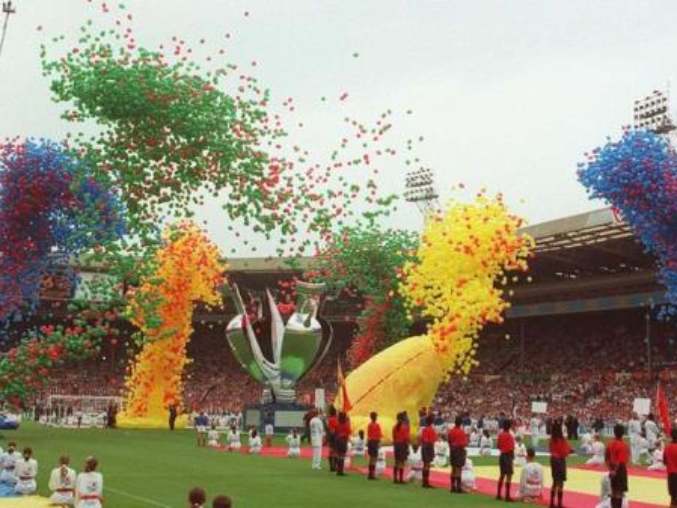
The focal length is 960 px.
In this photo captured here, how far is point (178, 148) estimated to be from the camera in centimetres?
2808

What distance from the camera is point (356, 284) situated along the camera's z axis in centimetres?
4318

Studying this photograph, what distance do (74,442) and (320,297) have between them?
1093cm

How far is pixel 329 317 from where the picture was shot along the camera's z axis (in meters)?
68.4

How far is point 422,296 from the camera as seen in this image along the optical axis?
29.0 meters

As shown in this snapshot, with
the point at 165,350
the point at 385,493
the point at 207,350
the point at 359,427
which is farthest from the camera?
the point at 207,350

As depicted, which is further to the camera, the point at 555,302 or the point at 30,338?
the point at 555,302

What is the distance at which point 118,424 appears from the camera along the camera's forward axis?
4013cm

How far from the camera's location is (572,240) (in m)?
46.4

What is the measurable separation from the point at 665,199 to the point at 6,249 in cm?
2088

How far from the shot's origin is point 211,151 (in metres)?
27.5

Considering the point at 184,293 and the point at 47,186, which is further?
the point at 184,293

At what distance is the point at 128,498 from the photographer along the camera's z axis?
16.3 m

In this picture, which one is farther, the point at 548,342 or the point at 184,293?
the point at 548,342

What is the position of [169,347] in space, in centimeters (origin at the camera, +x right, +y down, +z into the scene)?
(-685, 379, 3906)

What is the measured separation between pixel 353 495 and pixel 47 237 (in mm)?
18699

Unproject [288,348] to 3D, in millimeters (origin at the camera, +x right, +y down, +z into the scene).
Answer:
(-1879, 3588, 36320)

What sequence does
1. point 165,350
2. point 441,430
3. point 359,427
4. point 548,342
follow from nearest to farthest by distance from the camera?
1. point 359,427
2. point 441,430
3. point 165,350
4. point 548,342

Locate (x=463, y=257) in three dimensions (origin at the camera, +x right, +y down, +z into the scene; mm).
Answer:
(3648, 88, 28017)

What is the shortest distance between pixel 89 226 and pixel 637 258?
2969 centimetres

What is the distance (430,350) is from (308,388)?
37734 mm

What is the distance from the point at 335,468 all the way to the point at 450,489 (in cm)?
339

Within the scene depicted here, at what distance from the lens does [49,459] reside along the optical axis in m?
24.2
